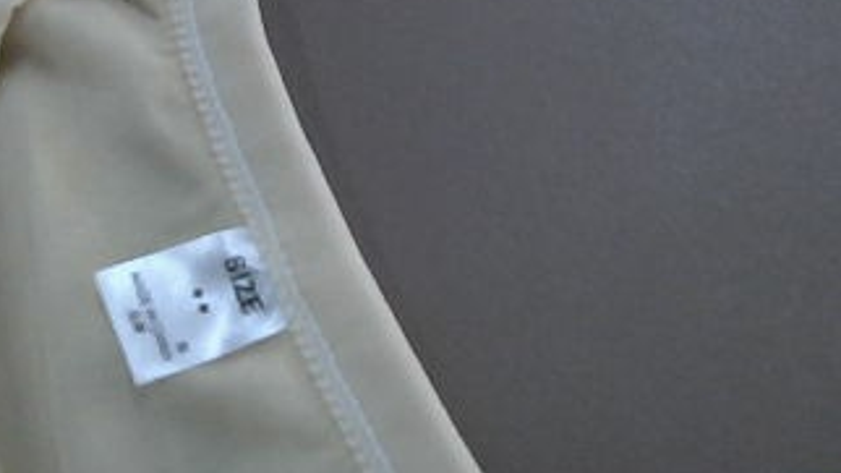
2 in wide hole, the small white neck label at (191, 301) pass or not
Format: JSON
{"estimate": true}

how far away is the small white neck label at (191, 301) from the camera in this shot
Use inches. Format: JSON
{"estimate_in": 7.7}

